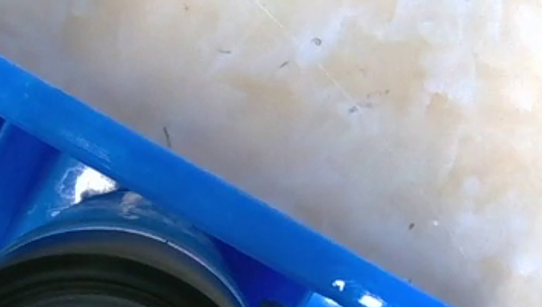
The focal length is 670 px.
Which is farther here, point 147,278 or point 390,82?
point 390,82

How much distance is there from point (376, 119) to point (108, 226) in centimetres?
12.4

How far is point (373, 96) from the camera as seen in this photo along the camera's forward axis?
22.7cm

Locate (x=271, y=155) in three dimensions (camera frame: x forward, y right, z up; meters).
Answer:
(0.223, -0.001, -0.001)

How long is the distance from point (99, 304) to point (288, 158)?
134mm

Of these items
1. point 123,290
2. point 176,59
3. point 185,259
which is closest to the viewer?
point 123,290

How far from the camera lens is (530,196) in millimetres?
232

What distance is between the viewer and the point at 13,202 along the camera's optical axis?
0.202 meters

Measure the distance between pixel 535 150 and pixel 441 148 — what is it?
0.095 feet

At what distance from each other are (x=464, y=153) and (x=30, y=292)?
167 mm

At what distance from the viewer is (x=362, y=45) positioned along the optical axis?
22.7 centimetres

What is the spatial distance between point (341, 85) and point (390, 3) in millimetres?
29

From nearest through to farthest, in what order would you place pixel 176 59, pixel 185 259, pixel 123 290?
pixel 123 290, pixel 185 259, pixel 176 59

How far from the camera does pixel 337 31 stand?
22.6cm

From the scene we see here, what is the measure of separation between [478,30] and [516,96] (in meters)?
0.024

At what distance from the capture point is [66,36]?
0.706 ft

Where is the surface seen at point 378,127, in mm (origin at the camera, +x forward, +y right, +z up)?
(227, 33, 8)

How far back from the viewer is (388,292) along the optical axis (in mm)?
158

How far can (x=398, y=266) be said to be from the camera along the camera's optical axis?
0.227m

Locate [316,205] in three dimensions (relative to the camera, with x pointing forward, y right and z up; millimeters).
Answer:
(224, 14, -17)

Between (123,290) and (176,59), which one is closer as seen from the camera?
(123,290)

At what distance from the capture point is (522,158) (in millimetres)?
232
